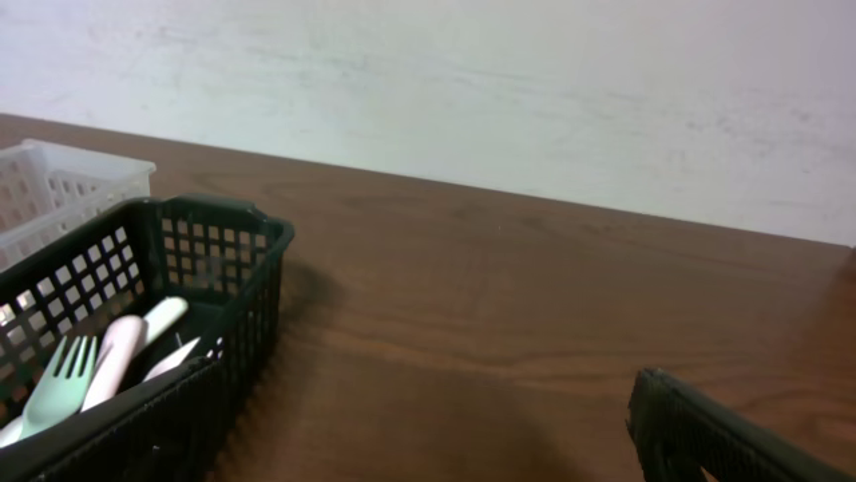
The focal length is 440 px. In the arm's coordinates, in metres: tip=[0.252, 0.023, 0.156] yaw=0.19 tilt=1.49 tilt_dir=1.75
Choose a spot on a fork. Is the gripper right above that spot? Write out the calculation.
Fork: at (55, 402)
Spot straight below the gripper: below the picture
Error right in the picture ~ -0.200 m
Error up in the picture ~ 0.101 m
Picture right, in the arm's axes = (cos(yaw), sin(yaw)) = (cos(0.19), sin(0.19)) = (0.982, 0.189)
Picture up, in the arm's axes = (-sin(yaw), cos(yaw)) = (-0.189, 0.982)
Move = error right * picture right + error up * picture up = -0.200 * (0.982, 0.189) + 0.101 * (-0.189, 0.982) = (-0.215, 0.061) m
New position = tip + move = (0.252, 0.023) + (-0.215, 0.061) = (0.037, 0.084) m
Distance to move = sqrt((-0.215)**2 + 0.061**2) = 0.223 m
Lined up (within 0.02 m)? 0.223 >= 0.02, so no
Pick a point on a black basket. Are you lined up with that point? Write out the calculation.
Black basket: at (194, 247)
Spot straight below the gripper: below the picture
Error right in the picture ~ -0.168 m
Error up in the picture ~ 0.214 m
Picture right, in the arm's axes = (cos(yaw), sin(yaw)) = (cos(0.19), sin(0.19)) = (0.982, 0.189)
Picture up, in the arm's axes = (-sin(yaw), cos(yaw)) = (-0.189, 0.982)
Move = error right * picture right + error up * picture up = -0.168 * (0.982, 0.189) + 0.214 * (-0.189, 0.982) = (-0.205, 0.178) m
New position = tip + move = (0.252, 0.023) + (-0.205, 0.178) = (0.047, 0.201) m
Distance to move = sqrt((-0.205)**2 + 0.178**2) = 0.271 m
Lined up (within 0.02 m)? 0.271 >= 0.02, so no
